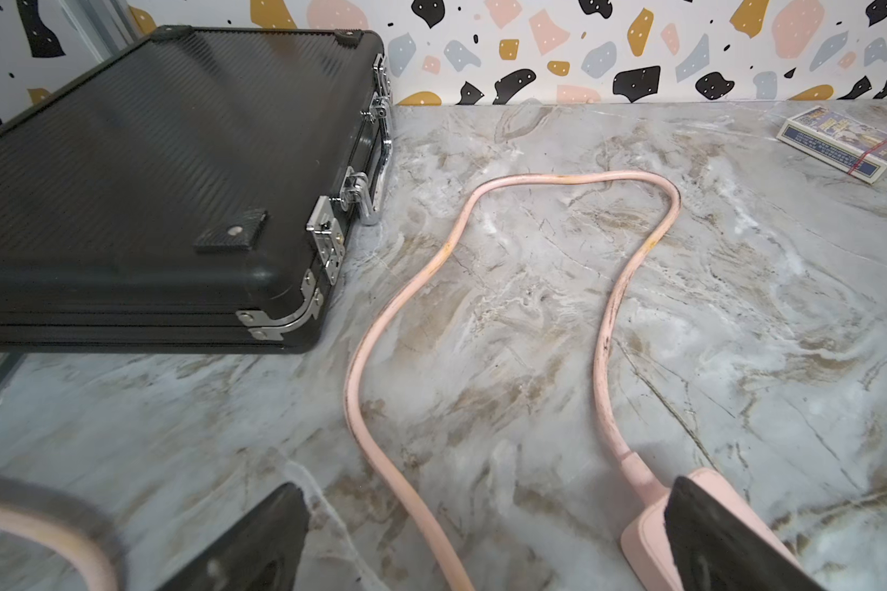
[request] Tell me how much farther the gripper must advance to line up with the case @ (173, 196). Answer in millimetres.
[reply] Only counting the approach direction, the case @ (173, 196) is forward of the fingertip plane by 119 millimetres.
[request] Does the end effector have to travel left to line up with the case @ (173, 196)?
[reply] yes
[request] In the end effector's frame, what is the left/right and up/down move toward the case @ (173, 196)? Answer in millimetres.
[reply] In the gripper's frame, pointing the fingers straight at the case @ (173, 196) calls for a shift of 155 millimetres to the left and 46 millimetres up.
